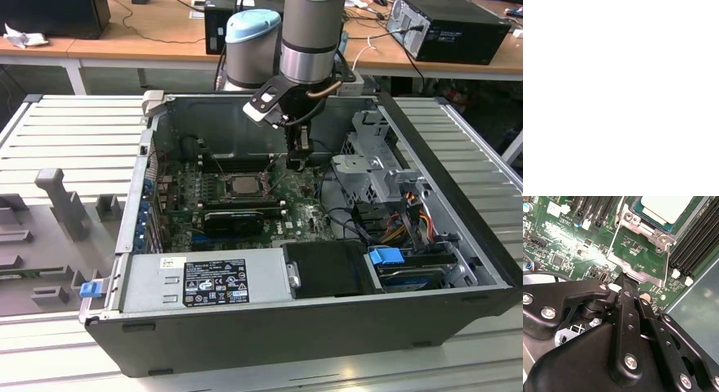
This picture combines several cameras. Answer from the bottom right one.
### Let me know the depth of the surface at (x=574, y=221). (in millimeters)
That's 162 mm.

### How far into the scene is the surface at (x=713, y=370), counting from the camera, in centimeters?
About 8.9 cm.

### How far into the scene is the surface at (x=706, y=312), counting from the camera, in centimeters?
Around 22.5 cm.

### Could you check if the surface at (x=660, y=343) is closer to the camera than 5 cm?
No.

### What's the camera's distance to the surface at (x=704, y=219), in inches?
It's about 6.9 in away.

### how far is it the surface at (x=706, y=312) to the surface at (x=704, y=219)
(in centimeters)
My estimate is 12.0 cm.

